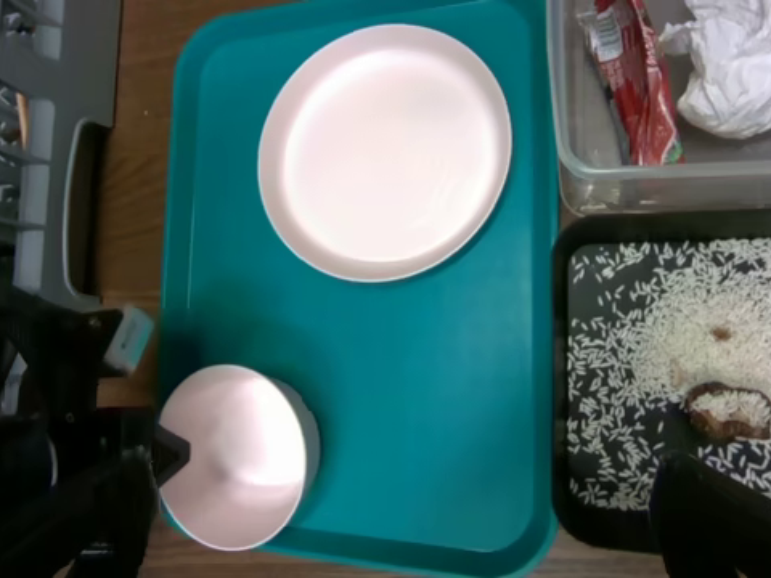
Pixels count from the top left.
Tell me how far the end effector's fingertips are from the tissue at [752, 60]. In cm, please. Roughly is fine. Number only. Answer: 30
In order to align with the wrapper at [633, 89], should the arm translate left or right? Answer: right
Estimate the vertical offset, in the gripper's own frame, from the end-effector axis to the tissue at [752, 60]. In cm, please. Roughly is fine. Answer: up by 7
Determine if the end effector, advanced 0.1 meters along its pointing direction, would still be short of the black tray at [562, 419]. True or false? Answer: True
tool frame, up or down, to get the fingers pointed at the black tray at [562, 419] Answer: down
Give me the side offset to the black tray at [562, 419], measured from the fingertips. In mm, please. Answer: right by 101
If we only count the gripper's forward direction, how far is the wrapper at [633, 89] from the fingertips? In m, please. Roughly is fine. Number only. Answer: 0.28
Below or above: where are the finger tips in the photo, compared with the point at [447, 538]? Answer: Above
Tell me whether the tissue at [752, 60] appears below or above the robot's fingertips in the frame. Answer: Above
